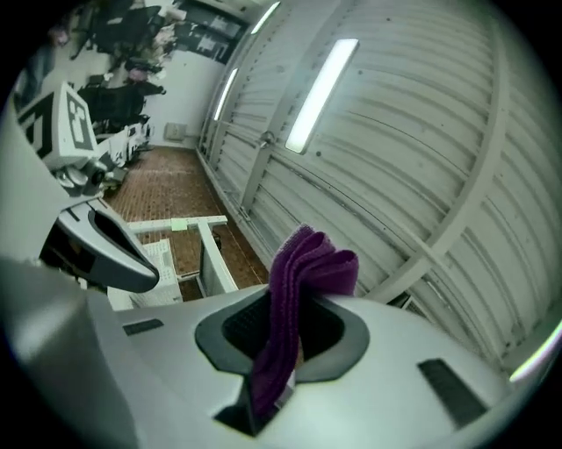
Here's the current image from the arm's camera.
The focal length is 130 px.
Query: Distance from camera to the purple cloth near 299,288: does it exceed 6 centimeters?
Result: yep
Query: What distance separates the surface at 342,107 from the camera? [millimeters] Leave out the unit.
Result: 1009
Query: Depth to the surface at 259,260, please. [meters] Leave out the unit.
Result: 1.485
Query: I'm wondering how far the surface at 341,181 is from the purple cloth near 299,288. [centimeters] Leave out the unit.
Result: 125.5
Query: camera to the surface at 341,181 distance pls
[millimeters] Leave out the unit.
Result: 1151
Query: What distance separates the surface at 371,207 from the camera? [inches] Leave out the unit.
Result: 39.5
